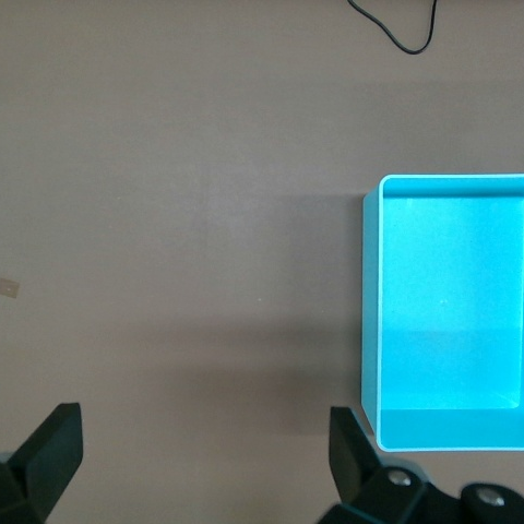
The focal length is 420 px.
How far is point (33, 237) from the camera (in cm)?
58.9
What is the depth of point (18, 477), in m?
0.113
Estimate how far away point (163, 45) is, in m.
0.574
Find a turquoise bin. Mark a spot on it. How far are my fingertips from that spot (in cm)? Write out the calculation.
Where the fingertips would meet: at (209, 417), depth ≈ 16.4 cm
Turquoise bin: at (371, 328), depth ≈ 51.9 cm
Forward = object depth - fingertip depth = 51.9 - 16.4 = 35.5 cm
Right of the fingertips ≈ 17.6 cm
Down from the fingertips ≈ 1.9 cm
Total distance = √(forward² + right² + down²) = √(35.5² + 17.6² + 1.9²) = 39.7 cm
